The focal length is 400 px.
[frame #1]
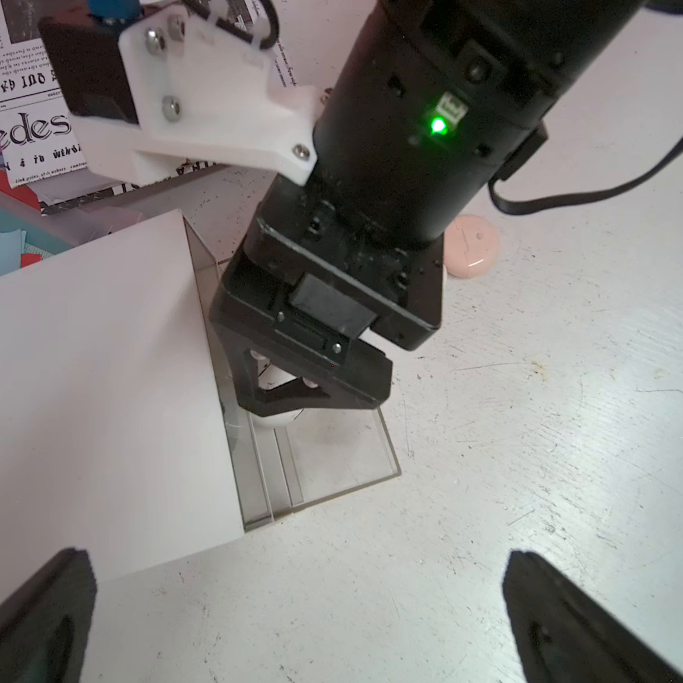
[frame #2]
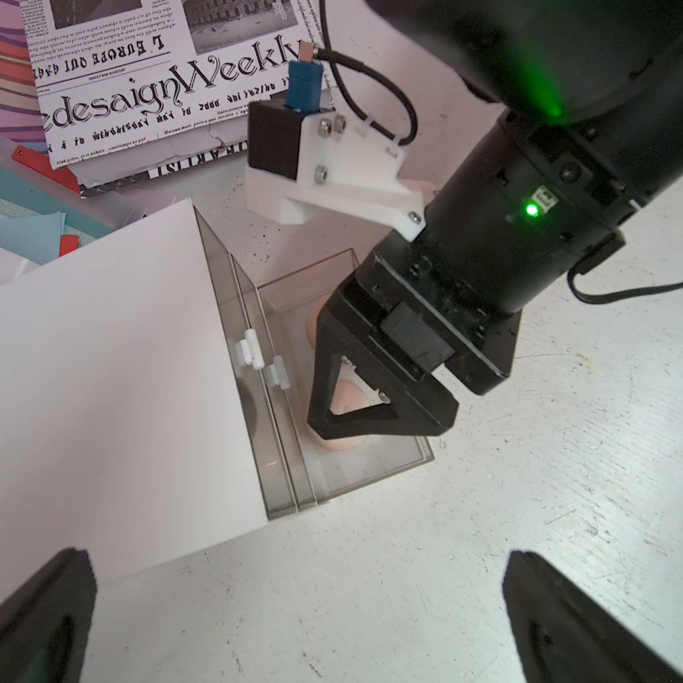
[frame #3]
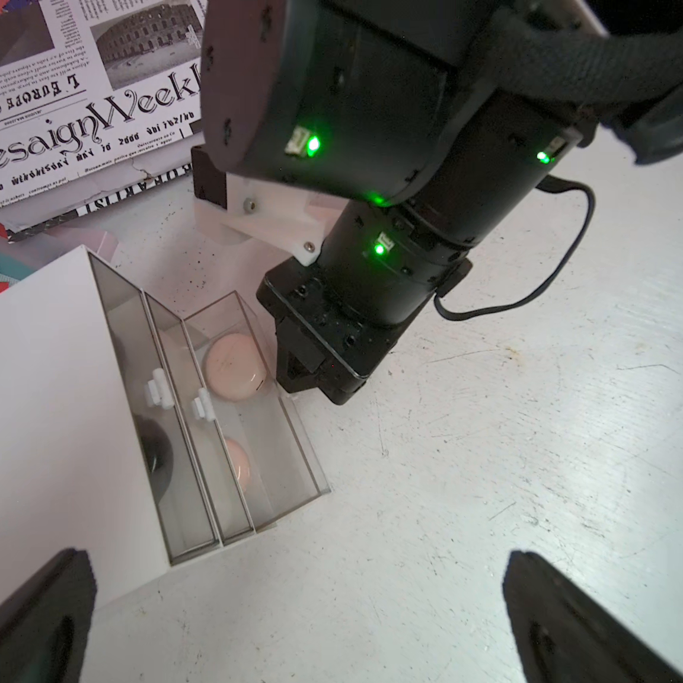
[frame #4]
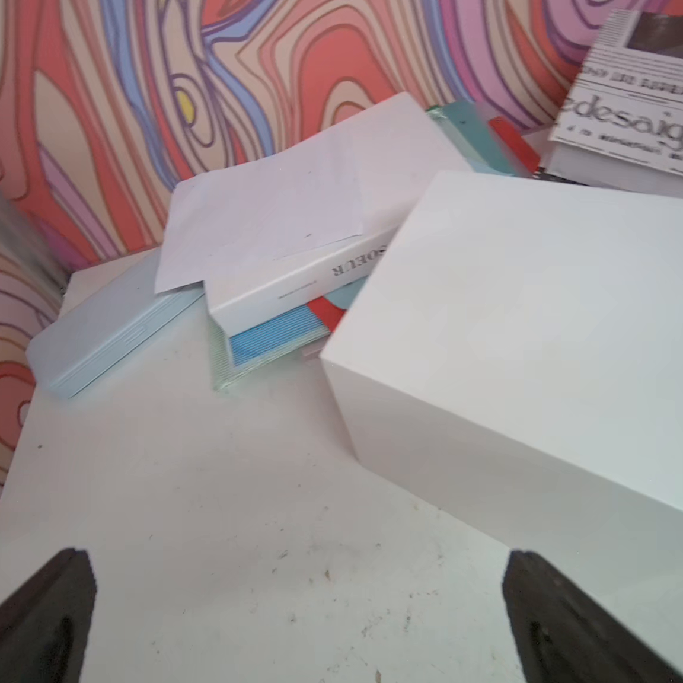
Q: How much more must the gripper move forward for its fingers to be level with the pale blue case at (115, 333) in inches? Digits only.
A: 12.4
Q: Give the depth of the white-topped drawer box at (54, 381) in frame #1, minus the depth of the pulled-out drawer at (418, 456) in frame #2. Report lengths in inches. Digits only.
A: -3.7
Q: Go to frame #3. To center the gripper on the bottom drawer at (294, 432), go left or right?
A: left
